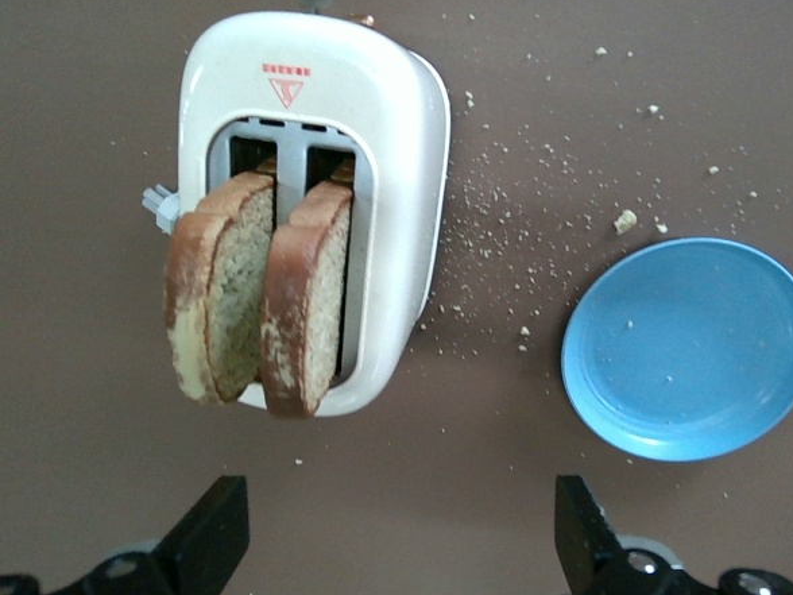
Looking at the image, is the blue plate @ (691, 343) situated on the gripper's left or right?
right
What left/right and up/down correction puts the bread slice @ (220, 242) dead ahead of the jaws? No need to be exact.
left 3 inches / up 3 inches
Forward gap along the tool axis between gripper tips and the blue plate @ (691, 343)? No need to be exact.
11 inches
